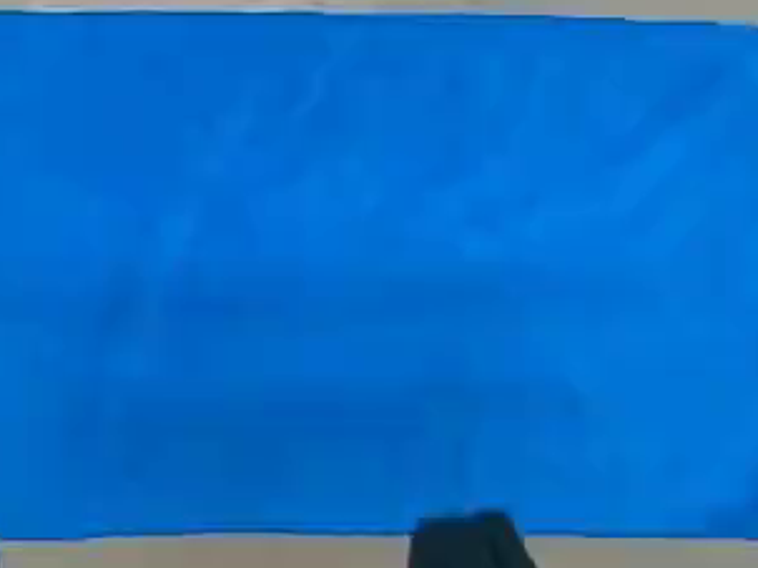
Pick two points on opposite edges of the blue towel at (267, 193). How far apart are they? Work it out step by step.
Actual size ≈ 33.7 cm
Endpoints: (267, 12), (268, 528)
Size in pixels = √((268 - 267)² + (528 - 12)²) = 516 px
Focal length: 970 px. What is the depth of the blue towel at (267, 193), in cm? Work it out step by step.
Distance = focal length · actual size / size in pixels = 970 · 33.7 / 516 = 63.4 cm
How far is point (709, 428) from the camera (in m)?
0.650
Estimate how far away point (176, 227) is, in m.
0.620
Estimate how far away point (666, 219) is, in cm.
63.2
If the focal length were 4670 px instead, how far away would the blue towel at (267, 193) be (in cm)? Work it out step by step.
Distance = focal length · actual size / size in pixels = 4670 · 33.7 / 516 = 305.0 cm
